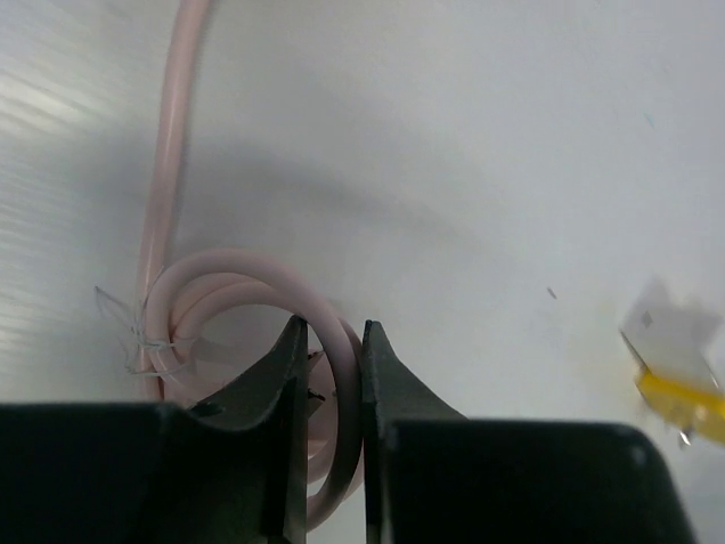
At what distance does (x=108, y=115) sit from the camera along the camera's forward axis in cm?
13.5

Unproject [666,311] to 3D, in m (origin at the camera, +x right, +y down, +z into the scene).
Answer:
(0.228, 0.030, 0.333)

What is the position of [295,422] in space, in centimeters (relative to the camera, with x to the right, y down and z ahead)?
(-1.2, 2.8, 8.1)

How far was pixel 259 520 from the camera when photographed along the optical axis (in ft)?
0.211

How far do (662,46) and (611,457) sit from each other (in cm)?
31.8

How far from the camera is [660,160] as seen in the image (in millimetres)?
288

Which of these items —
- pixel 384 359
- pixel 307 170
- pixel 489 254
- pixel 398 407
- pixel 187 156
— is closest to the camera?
pixel 398 407

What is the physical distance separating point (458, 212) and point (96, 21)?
15.6cm

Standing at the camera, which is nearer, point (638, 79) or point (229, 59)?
point (229, 59)

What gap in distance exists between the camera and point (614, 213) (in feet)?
0.901

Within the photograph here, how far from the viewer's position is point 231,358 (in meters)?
0.173

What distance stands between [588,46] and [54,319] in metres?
0.271

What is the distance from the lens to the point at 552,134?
0.763 ft

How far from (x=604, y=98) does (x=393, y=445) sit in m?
0.271

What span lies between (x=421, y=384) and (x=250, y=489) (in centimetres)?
4.4

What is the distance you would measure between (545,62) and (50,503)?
25.1 centimetres

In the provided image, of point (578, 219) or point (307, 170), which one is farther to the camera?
point (578, 219)

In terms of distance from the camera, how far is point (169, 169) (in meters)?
0.147

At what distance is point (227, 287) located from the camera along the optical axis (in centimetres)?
15.4

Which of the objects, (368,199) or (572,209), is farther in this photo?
(572,209)

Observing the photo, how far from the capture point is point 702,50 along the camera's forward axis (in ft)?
0.932

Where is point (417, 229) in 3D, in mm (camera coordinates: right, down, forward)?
(25, -19, 202)

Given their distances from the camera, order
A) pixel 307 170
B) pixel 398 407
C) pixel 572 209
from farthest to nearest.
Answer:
1. pixel 572 209
2. pixel 307 170
3. pixel 398 407
